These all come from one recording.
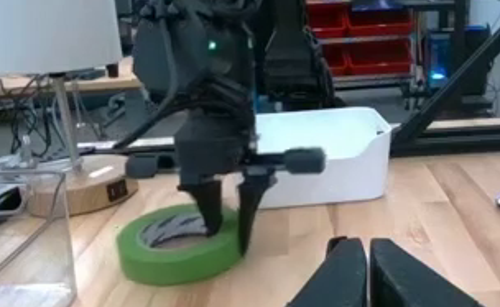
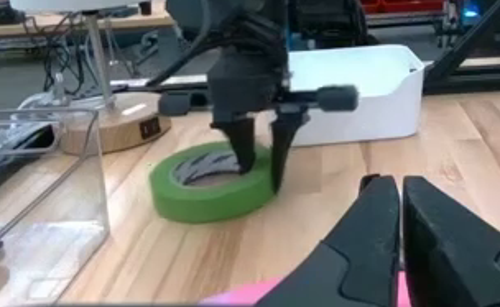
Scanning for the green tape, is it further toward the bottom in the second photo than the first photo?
no
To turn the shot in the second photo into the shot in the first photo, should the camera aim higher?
yes
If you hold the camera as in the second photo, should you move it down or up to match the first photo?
up
